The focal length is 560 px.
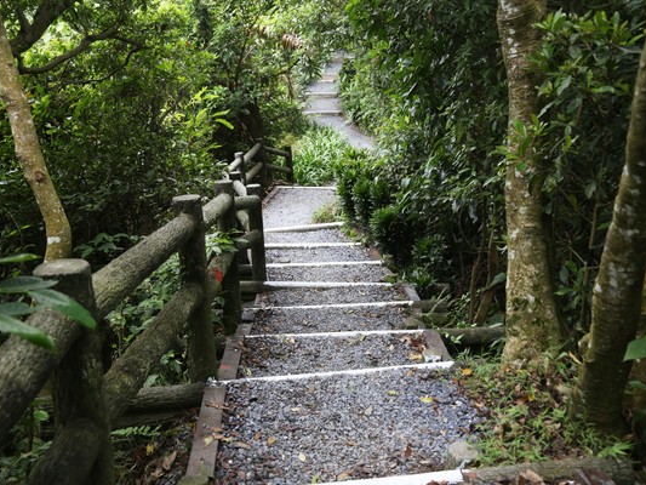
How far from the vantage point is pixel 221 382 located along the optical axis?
3253 millimetres

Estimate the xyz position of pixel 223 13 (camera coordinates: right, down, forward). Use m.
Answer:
(-1.80, -4.14, 10.20)

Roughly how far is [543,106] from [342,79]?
751 centimetres

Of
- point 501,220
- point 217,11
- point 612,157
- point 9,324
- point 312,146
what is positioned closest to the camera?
point 9,324

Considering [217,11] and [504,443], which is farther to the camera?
[217,11]

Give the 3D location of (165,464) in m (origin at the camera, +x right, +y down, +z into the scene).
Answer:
(-0.74, 1.05, 2.65)

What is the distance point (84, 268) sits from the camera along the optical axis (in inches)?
67.8

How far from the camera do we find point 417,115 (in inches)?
193

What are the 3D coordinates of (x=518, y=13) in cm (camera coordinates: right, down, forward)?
(100, -117, 289)

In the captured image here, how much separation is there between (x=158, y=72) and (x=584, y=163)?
12.4ft

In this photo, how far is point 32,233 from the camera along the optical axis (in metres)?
4.53

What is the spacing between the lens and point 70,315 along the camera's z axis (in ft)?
3.40

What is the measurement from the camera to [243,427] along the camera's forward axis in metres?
2.88

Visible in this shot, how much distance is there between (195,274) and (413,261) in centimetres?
322

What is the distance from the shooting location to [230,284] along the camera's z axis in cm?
440

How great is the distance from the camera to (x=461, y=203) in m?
4.29

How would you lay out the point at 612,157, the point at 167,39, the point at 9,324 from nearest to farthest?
1. the point at 9,324
2. the point at 612,157
3. the point at 167,39

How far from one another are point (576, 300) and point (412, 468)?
1267 millimetres

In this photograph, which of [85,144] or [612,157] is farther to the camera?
[85,144]

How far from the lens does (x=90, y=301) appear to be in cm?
178

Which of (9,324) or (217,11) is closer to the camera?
(9,324)

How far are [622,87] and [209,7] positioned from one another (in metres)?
9.17

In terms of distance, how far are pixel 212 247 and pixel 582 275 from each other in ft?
7.64
